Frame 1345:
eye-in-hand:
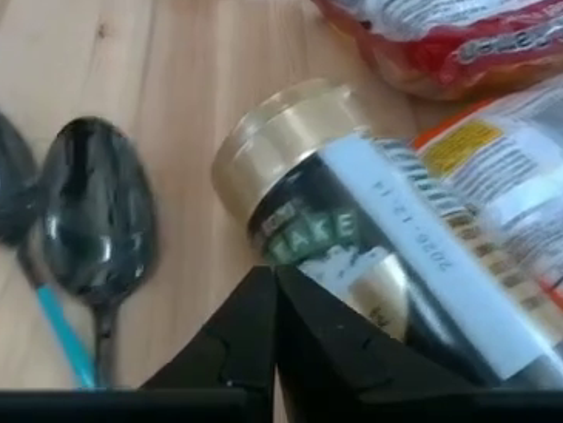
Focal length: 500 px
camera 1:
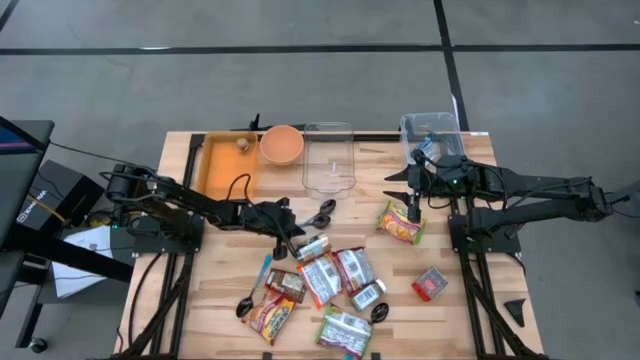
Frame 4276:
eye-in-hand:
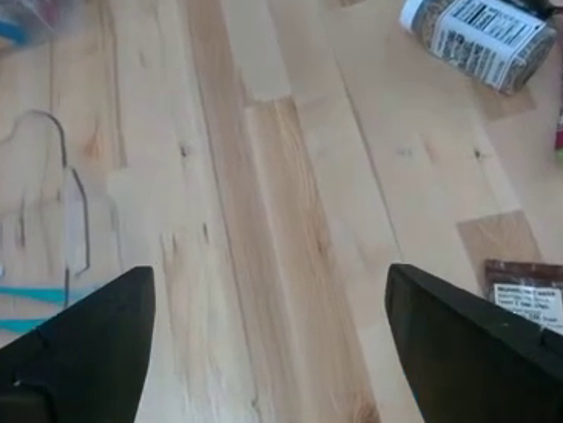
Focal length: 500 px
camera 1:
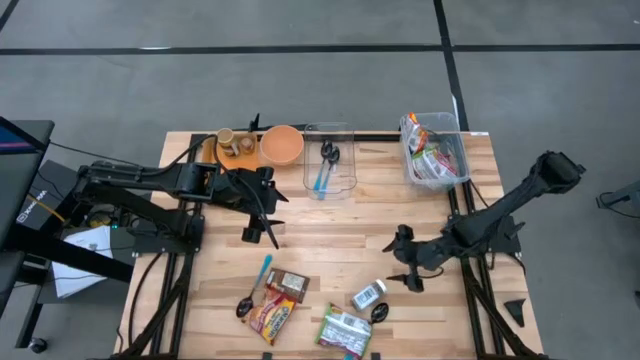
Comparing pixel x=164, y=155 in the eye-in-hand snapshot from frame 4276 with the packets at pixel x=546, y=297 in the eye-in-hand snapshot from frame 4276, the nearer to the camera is the packets at pixel x=546, y=297 in the eye-in-hand snapshot from frame 4276.
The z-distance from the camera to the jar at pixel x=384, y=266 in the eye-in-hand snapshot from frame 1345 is 12.3 centimeters.
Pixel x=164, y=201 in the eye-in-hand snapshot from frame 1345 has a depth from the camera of 19.2 centimeters.
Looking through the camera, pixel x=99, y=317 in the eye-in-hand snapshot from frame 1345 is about 16.2 centimeters away.
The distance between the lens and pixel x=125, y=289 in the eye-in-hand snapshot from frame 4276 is 8.8 centimeters.
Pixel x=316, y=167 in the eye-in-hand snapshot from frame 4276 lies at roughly 40.3 centimeters from the camera.
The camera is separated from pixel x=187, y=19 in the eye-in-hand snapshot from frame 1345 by 25.2 centimeters.
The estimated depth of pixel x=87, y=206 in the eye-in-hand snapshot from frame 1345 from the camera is 16.1 centimeters.
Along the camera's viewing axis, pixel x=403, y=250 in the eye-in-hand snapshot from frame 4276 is 36.9 centimeters out.
